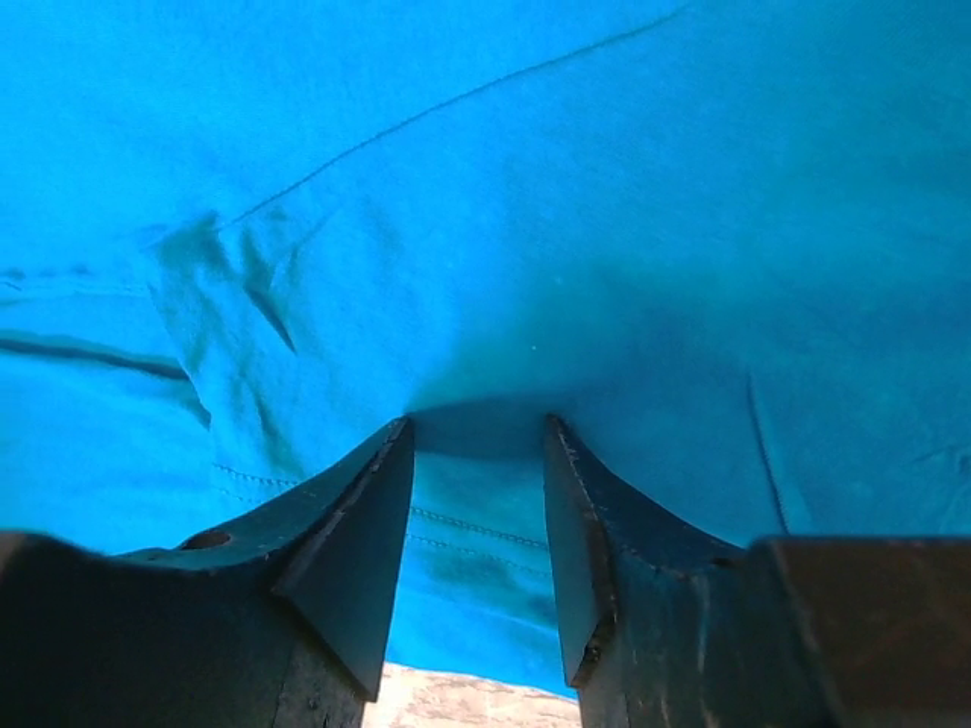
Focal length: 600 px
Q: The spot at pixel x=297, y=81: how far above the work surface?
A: Around 0.0 in.
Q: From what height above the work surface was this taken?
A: Around 4.8 in.
